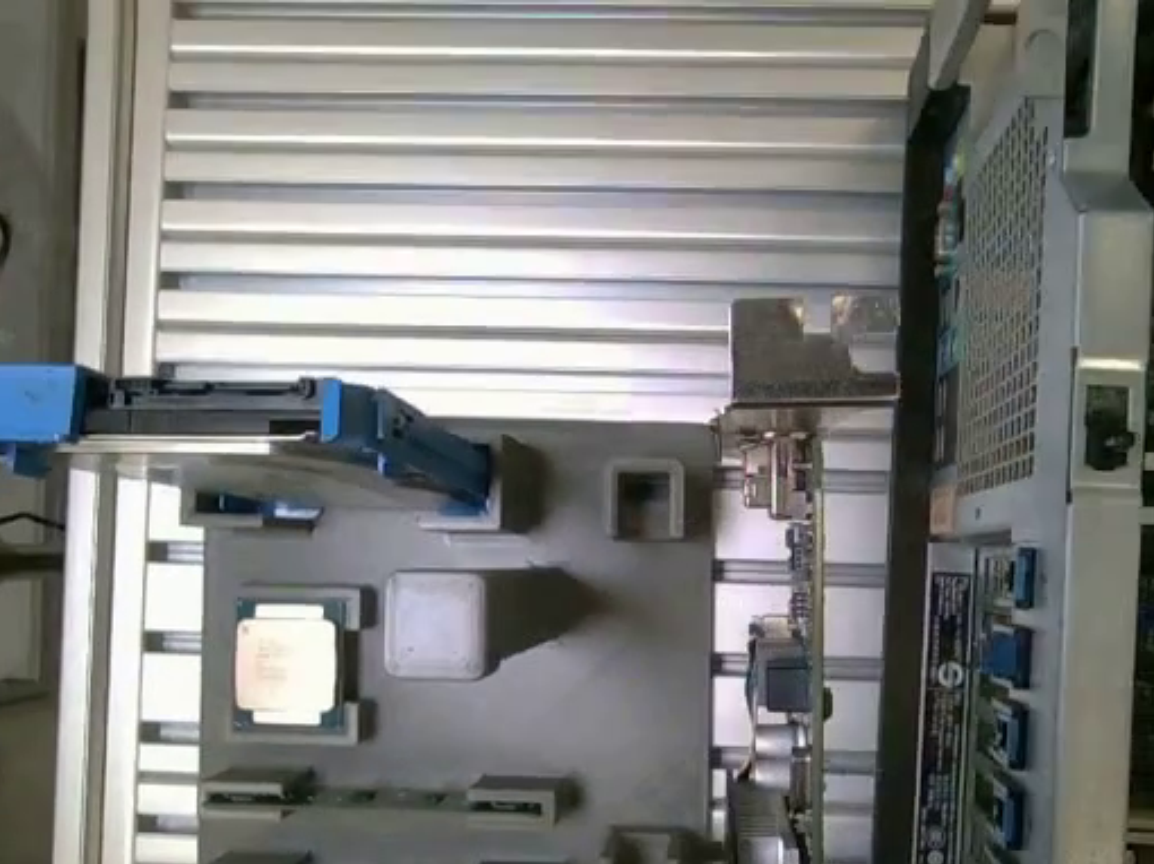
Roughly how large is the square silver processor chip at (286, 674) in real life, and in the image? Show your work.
Physical span ≈ 4.9 cm
Endpoints: (286, 605), (286, 724)
Span in the image = 724 − 605 = 119 px
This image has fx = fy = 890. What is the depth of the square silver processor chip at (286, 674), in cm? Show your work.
Depth = focal length × physical span / span in the image = 890 × 4.9 / 119 = 36.6 cm
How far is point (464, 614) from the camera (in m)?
0.23
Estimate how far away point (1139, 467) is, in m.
0.20
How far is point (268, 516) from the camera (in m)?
0.36
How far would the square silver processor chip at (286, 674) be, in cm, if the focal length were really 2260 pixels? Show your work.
Depth = focal length × physical span / span in the image = 2260 × 4.9 / 119 = 93.1 cm
